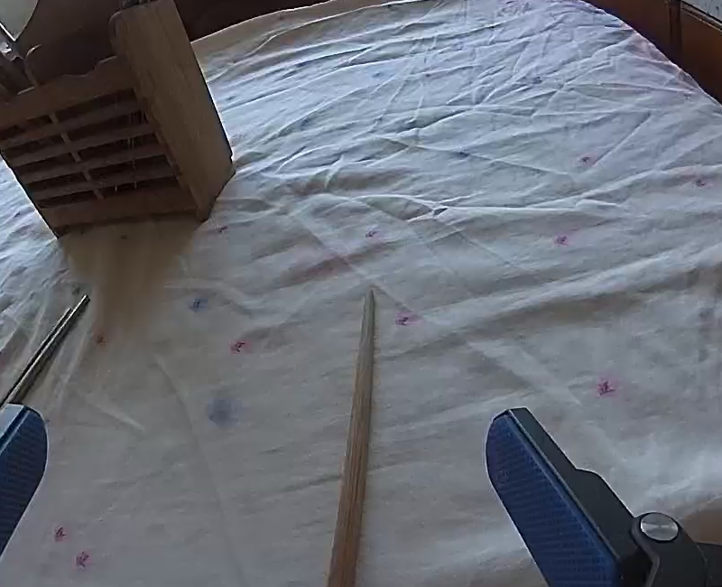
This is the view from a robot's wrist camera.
Compare the depth of the wooden chopstick located at 345,526 and the point at 124,405. Which is farther?
1: the wooden chopstick located at 345,526 2: the point at 124,405
-> 2
checking depth order, the point at 194,246 or the point at 579,229 nearer the camera?
1: the point at 194,246 2: the point at 579,229
-> 2
The point at 579,229 to the point at 193,189, how far?
1: 22.4 cm 2: 77.1 cm 3: 143.3 cm 4: 41.5 cm
-> 1
what's the real distance the point at 683,206 to the wooden chopstick located at 345,526
1: 14.4 cm 2: 20.9 cm
-> 2
Which is closer to where the photo was taken from, the point at 193,189 or the point at 675,340?
1: the point at 193,189 2: the point at 675,340
-> 2
Where along the depth axis is the point at 277,554, counting from the camera?
1: 17.2 cm 2: 5.1 cm 3: 9.4 cm 4: 2.8 cm
-> 1
